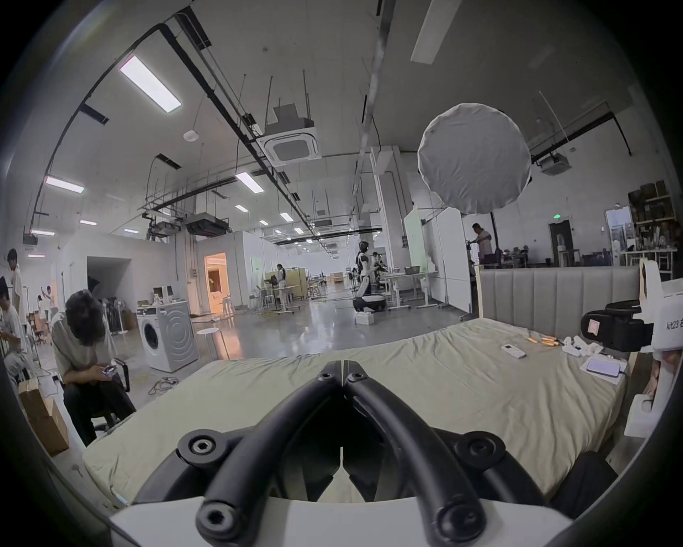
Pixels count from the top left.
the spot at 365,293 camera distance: 4.52 metres
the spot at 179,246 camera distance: 6.05 metres
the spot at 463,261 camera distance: 2.76 metres
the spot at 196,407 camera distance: 0.59 metres
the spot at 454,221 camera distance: 2.84 metres
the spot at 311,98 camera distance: 3.67 metres
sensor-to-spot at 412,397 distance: 0.61 metres
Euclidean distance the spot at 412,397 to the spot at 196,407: 0.87 metres
